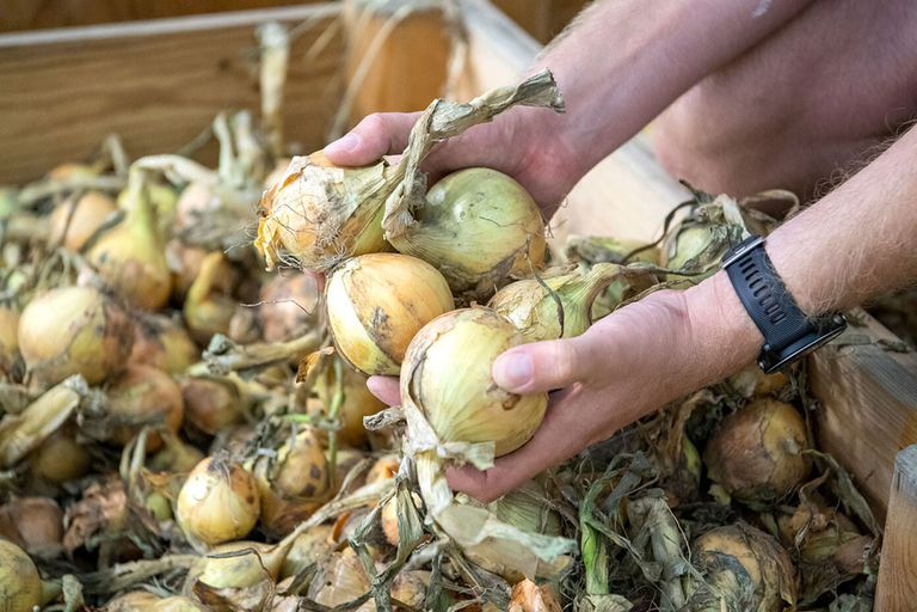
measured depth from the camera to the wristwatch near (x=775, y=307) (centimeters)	74.4
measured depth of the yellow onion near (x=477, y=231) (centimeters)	75.9
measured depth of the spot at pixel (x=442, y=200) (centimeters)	77.7
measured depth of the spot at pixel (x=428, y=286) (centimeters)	72.5
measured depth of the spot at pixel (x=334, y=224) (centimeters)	74.5
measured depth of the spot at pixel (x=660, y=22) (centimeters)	91.4
